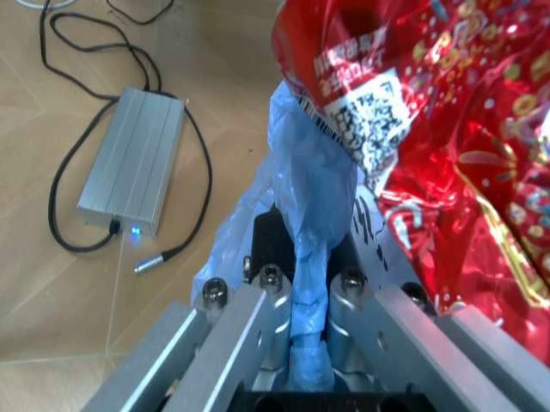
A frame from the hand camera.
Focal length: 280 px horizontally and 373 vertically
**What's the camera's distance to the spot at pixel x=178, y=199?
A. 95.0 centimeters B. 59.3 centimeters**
B. 59.3 centimeters

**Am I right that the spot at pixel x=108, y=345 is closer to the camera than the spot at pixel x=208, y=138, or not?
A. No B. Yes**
B. Yes

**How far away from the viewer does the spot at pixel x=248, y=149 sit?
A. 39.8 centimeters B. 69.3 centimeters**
B. 69.3 centimeters

